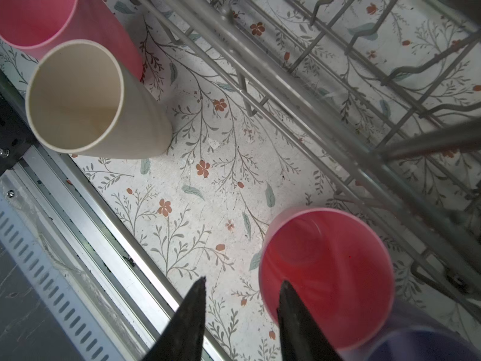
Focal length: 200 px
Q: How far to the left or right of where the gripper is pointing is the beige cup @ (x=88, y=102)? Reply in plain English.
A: Close to 14.8 cm to the left.
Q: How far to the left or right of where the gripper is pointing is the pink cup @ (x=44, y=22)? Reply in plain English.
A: Close to 19.1 cm to the left.
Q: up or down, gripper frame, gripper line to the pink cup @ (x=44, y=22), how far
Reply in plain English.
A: Approximately 12.5 cm up.
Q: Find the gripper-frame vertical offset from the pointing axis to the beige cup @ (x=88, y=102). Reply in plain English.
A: Go 6.1 cm up.
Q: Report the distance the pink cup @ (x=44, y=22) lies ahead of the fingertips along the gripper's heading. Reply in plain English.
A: 16.8 cm more.
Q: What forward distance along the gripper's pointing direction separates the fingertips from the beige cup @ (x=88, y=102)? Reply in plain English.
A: I'd say 13.6 cm.
